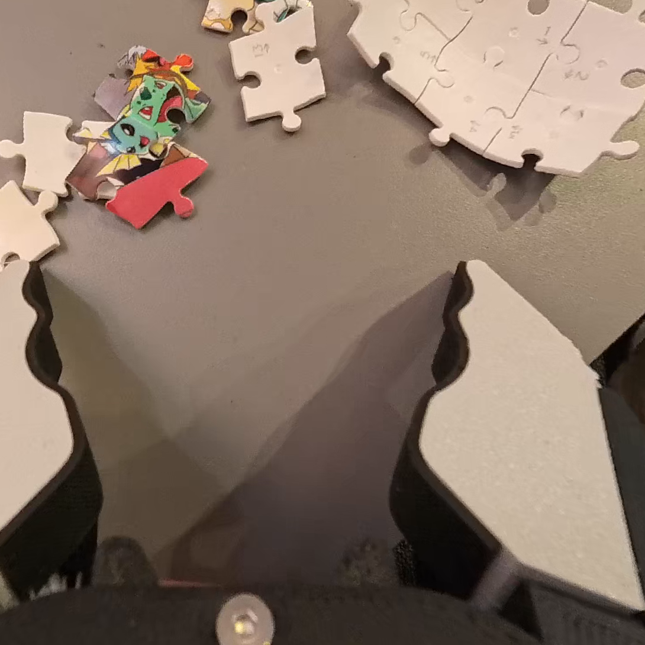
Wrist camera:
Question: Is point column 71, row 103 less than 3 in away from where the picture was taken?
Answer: no

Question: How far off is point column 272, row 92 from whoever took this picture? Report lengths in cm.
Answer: Approximately 14.0 cm.

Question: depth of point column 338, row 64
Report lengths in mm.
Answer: About 147 mm from the camera.

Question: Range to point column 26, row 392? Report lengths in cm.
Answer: Depth: 7.5 cm.

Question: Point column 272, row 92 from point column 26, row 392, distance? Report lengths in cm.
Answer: Just about 11.0 cm.

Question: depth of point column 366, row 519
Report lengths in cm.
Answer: 13.1 cm, roughly.

